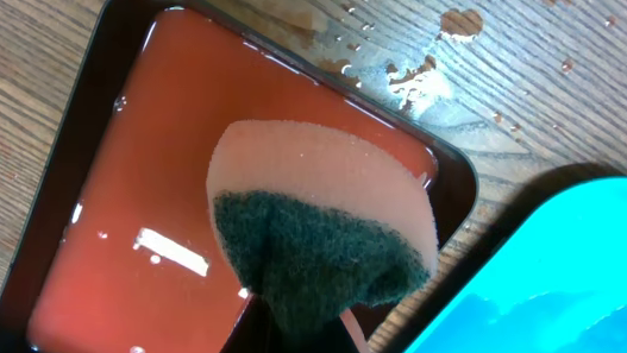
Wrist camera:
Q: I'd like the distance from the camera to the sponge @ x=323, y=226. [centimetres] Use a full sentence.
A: The estimated depth of the sponge @ x=323, y=226 from the camera is 7.7 cm.
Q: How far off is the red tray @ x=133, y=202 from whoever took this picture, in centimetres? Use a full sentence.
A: Along the camera's viewing axis, the red tray @ x=133, y=202 is 22.3 cm out.
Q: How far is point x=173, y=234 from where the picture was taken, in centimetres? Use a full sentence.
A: Point x=173, y=234 has a depth from the camera of 23.1 cm.
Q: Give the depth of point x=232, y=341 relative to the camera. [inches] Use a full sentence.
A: The camera sees point x=232, y=341 at a depth of 2.6 in.
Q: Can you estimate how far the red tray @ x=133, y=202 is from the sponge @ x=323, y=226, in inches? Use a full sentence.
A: In the real scene, the sponge @ x=323, y=226 and the red tray @ x=133, y=202 are separated by 7.2 in, point to point.
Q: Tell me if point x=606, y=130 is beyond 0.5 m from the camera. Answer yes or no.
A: no
